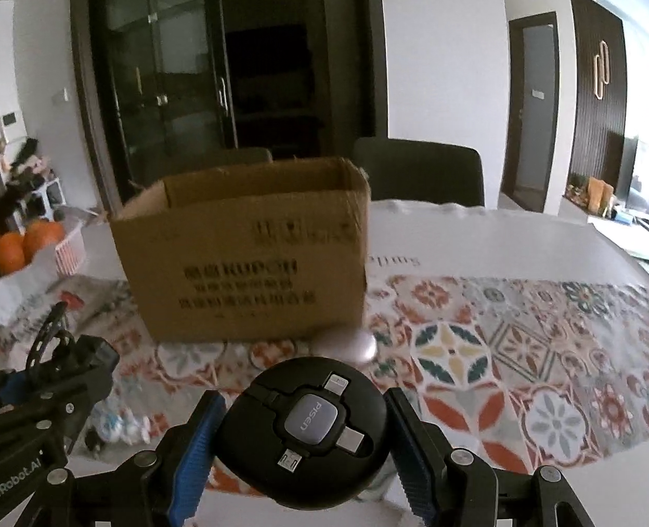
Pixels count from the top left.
How much distance separates the camera from the point at x=128, y=166? (Unit: centimeters) Number only.
Answer:
153.5
Which one is closer up, the point at x=68, y=509 or the point at x=207, y=498?
Answer:
point at x=68, y=509
What's the range from the camera to the point at x=94, y=170? (Unit: centimeters) Number only.
Answer:
142.2
distance from camera to the point at x=448, y=348? (Unit: centimeters) Number only.
Answer:
30.4
Roughly how far is the point at x=128, y=166 from the point at x=41, y=239 in the actual scene? (Unit: centimeters) Number only.
Answer:
139.6
Range to the point at x=205, y=236? (Unit: centimeters) Number only.
Answer:
25.3
How far is the point at x=41, y=239 from me, looking through this camera? (Unit: centimeters) Number only.
Answer:
39.7
